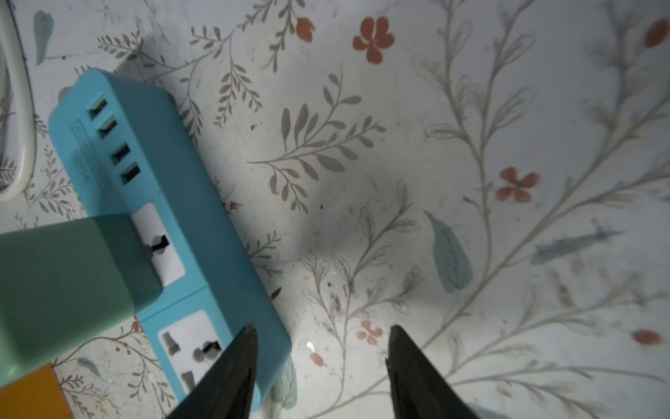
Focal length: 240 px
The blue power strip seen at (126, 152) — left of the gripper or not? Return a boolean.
True

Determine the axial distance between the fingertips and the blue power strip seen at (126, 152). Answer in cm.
Approximately 4.3 cm

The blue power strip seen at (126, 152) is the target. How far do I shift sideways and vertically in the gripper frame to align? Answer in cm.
Left by 9.1 cm, up by 6.0 cm

